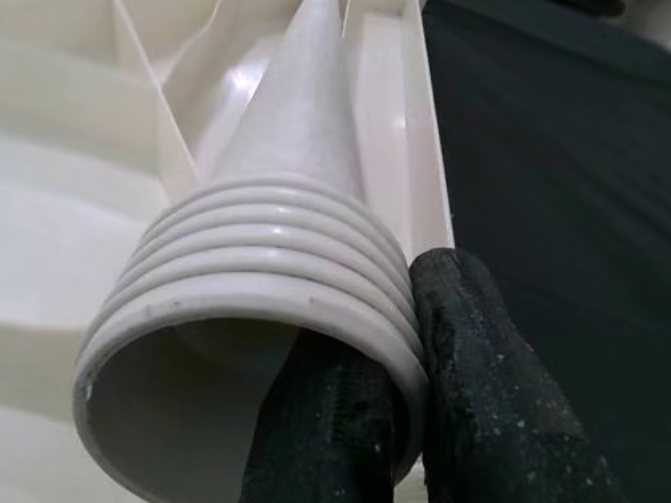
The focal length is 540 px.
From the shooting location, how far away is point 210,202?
0.075 meters

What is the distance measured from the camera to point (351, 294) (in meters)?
0.067

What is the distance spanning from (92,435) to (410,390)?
0.040 m

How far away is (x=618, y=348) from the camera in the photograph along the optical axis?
23.2cm

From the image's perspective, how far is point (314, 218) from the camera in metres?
0.072

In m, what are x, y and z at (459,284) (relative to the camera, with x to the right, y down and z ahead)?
(0.018, 0.005, 0.077)

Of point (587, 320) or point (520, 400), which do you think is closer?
point (520, 400)

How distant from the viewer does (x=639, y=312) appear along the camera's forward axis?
257 mm

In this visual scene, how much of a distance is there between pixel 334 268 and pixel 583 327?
0.203 m

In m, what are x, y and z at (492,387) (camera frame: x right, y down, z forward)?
(0.018, 0.015, 0.061)

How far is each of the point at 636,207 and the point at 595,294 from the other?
0.378 feet

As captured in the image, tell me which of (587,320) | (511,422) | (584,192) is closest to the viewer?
(511,422)

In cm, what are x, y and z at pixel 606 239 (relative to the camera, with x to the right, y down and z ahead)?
(15.1, -0.7, 29.7)

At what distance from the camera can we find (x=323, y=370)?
0.062m

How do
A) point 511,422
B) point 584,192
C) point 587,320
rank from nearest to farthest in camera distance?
point 511,422
point 587,320
point 584,192

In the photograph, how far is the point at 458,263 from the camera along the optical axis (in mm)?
85

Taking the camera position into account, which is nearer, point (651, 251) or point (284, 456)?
point (284, 456)

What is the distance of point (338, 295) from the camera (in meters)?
0.064

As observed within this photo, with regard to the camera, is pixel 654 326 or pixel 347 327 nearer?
pixel 347 327

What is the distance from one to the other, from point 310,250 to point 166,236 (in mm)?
20

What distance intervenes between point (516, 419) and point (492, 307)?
19 mm

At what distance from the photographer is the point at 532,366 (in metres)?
0.065
